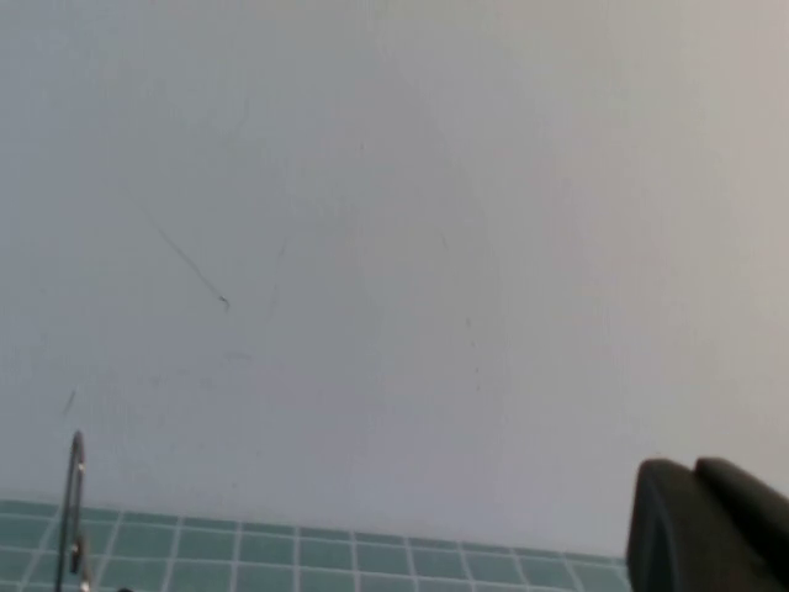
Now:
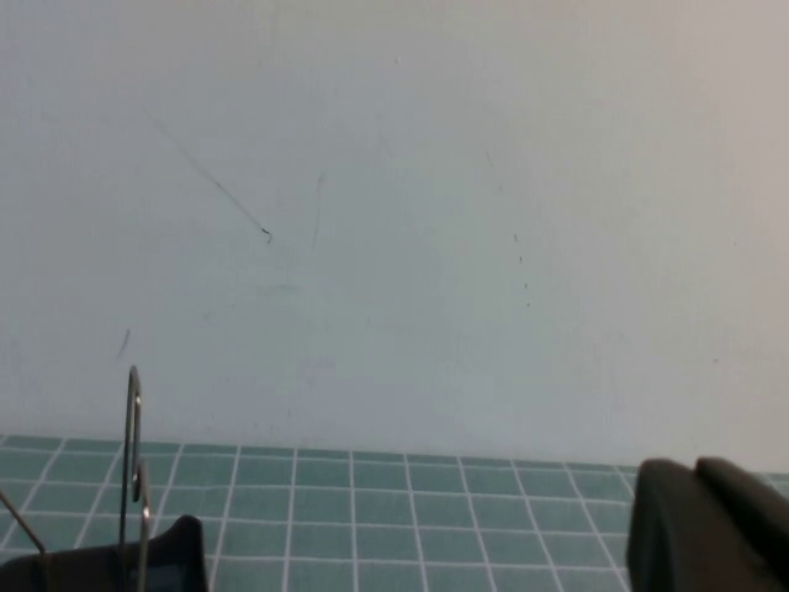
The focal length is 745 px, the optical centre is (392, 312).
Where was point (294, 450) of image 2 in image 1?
[237, 524]
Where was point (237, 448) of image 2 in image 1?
[178, 518]
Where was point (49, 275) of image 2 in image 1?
[2, 331]
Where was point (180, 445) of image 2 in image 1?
[120, 513]
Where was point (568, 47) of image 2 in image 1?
[531, 146]
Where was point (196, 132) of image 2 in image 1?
[167, 199]
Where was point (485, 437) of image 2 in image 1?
[434, 517]
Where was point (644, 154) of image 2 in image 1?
[598, 250]
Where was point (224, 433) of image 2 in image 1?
[168, 502]
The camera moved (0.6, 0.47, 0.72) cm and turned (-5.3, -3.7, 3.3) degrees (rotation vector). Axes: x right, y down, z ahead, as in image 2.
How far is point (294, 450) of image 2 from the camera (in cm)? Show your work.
Match in image 1: (237, 524)
Lens distortion: small
With the camera's turn undone = (237, 524) rotated by (5.3, 3.7, -3.3) degrees = (299, 456)
Disparity in y = 456 - 450 = 6 px, too small to triangulate
Depth ~ 64.0 cm
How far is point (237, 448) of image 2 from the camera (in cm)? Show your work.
Match in image 1: (178, 518)
Lens distortion: small
With the camera's turn undone = (178, 518) rotated by (5.3, 3.7, -3.3) degrees = (243, 453)
Disparity in x = 243 - 237 = 6 px, too small to triangulate
Depth ~ 63.5 cm
